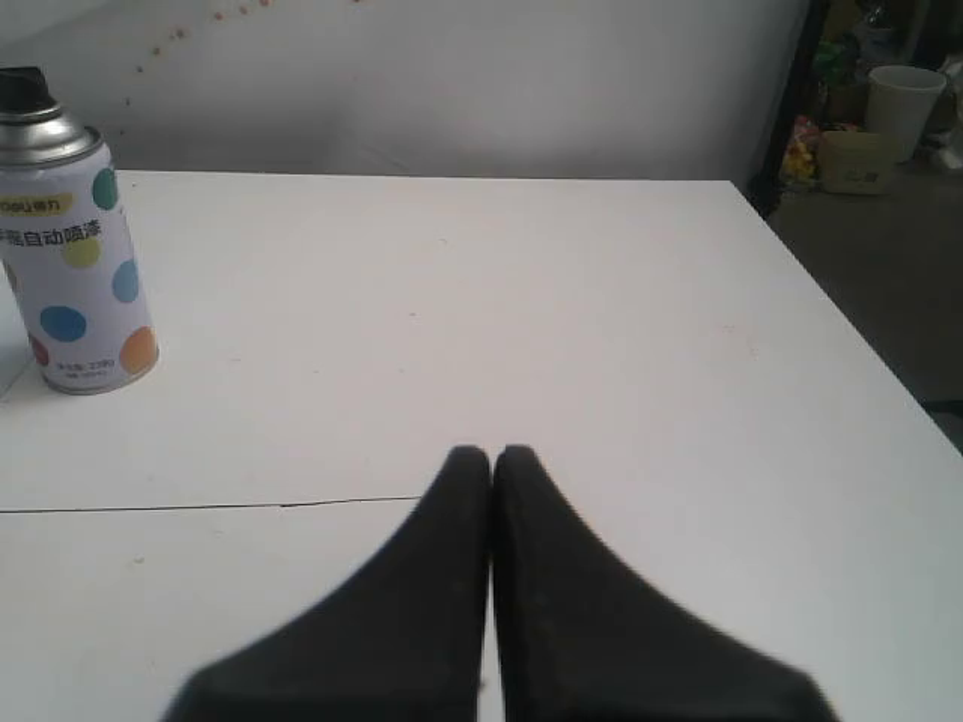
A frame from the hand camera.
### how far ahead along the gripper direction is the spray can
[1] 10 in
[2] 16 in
1

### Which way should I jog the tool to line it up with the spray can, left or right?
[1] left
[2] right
1

